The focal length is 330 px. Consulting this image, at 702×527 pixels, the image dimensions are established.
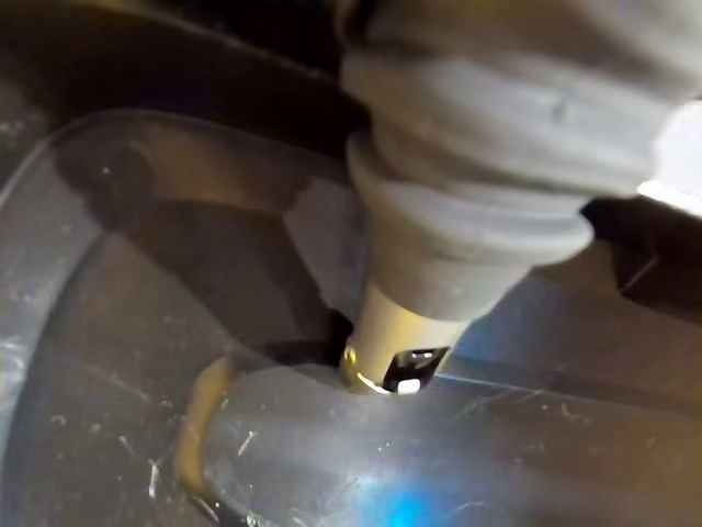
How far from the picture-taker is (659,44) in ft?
0.322

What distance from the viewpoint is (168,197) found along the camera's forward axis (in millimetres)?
166

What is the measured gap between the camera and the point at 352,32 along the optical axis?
2.73 inches

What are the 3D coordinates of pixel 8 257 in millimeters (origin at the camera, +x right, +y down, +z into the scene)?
(-160, -7, 149)

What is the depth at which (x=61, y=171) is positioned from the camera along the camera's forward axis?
15.5 cm

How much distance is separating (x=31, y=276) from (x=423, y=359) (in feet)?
0.601

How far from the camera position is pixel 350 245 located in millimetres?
164

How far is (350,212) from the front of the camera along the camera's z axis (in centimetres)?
16.0

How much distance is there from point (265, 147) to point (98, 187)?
91 mm

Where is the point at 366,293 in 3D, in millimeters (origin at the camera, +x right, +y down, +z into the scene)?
(2, 7, 115)

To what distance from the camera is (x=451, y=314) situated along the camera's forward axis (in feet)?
0.335

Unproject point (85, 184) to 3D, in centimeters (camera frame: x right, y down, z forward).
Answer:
(-13.3, -4.2, 16.0)

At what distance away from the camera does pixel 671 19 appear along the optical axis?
0.094 metres

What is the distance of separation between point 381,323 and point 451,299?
0.089ft

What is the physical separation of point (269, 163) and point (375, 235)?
8.0cm

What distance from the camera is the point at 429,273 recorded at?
0.089 m

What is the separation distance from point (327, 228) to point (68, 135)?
130 mm
